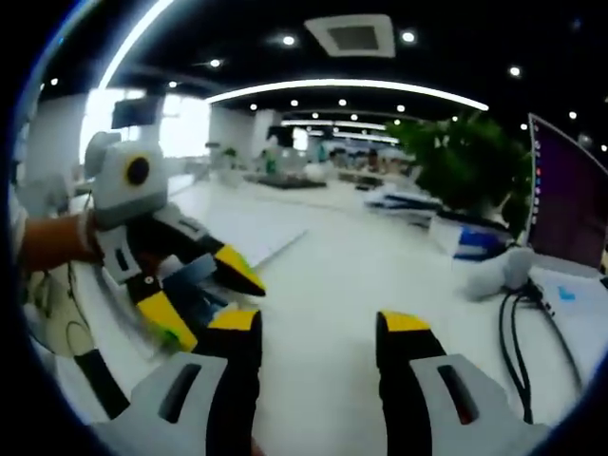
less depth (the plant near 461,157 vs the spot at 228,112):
plant near 461,157
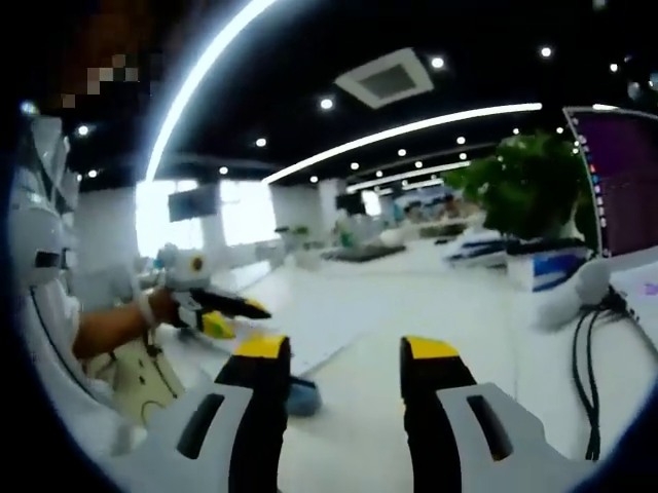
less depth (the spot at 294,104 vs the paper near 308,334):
paper near 308,334
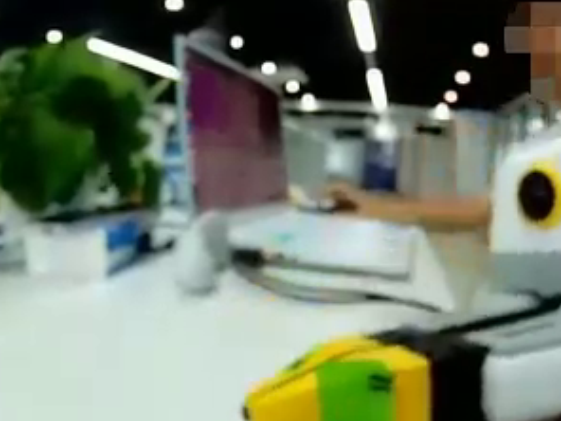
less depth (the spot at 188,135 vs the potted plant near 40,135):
potted plant near 40,135
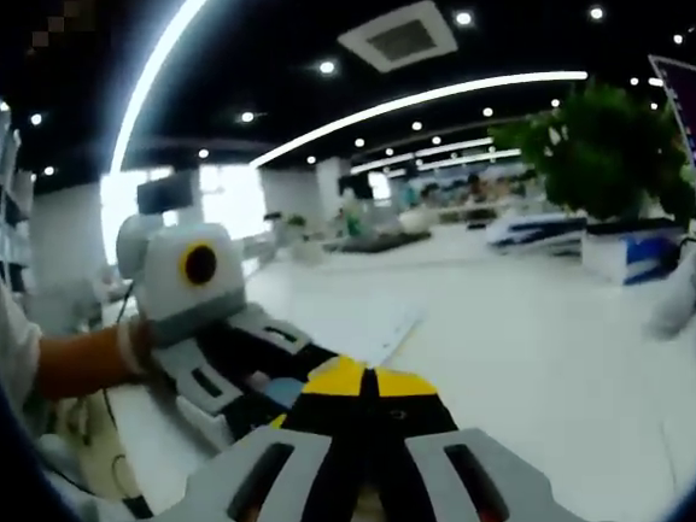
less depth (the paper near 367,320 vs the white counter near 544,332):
white counter
